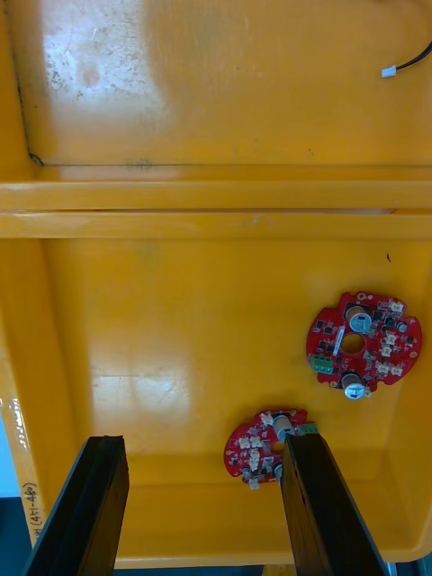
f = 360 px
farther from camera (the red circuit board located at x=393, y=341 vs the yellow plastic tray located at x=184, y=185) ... the red circuit board
